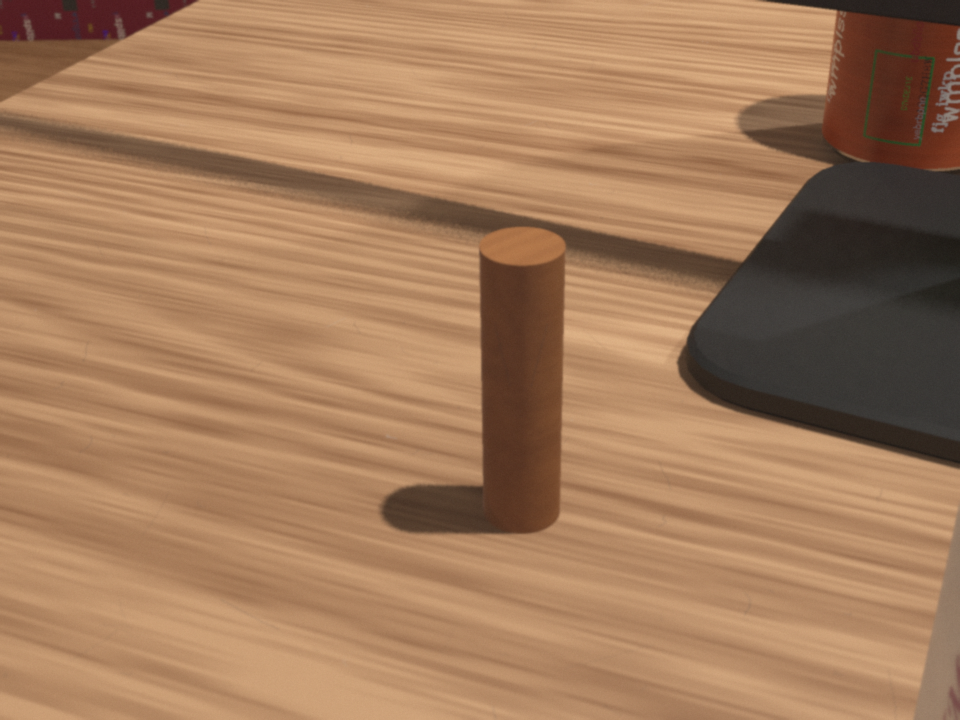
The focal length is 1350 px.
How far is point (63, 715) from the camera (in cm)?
27.9
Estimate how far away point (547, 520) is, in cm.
32.9
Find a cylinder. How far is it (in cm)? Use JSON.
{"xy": [522, 376], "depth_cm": 30.5}
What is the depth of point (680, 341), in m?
0.41
